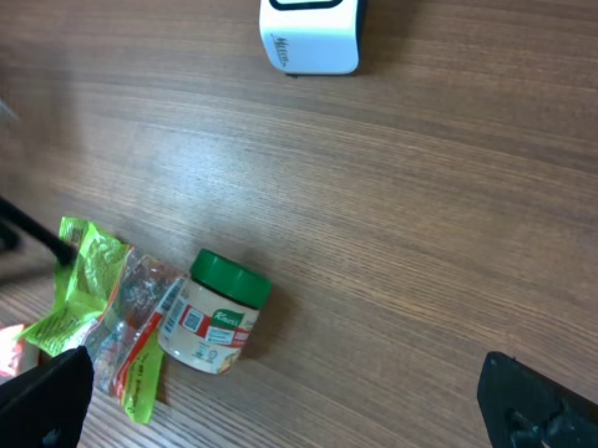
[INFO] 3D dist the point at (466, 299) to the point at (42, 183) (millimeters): 475
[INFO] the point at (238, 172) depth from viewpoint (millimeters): 399
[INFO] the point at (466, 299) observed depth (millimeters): 313
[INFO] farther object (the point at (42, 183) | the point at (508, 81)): point at (42, 183)
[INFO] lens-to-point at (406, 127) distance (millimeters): 363
